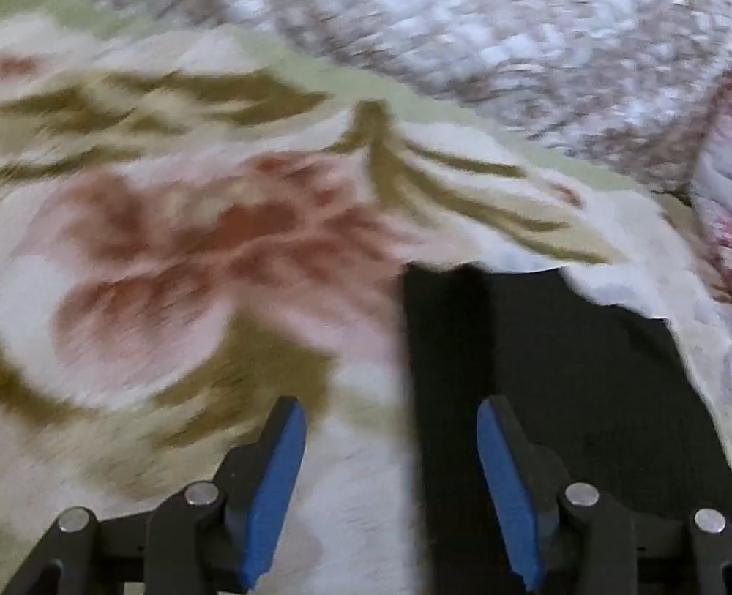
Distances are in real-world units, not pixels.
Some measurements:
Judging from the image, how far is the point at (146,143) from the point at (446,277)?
0.191 m
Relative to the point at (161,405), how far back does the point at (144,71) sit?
0.095 m
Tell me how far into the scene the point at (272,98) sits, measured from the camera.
0.329 m
